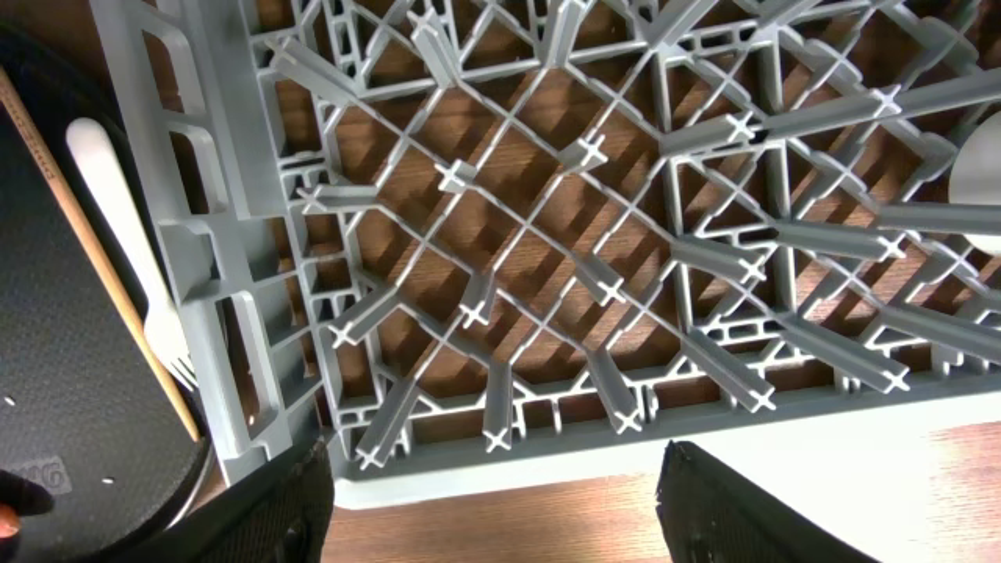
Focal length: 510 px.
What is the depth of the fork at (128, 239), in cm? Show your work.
Physical span ~ 16.2 cm
Opposite edges: (80, 120), (189, 389)
Apparent span = sqrt((189 - 80)**2 + (389 - 120)**2) = 290 px
Distance from the camera = focal length * physical span / apparent span = 510 * 16.2 / 290 = 28.5 cm
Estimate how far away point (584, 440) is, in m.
0.283
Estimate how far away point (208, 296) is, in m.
0.202
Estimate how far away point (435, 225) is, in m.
0.270
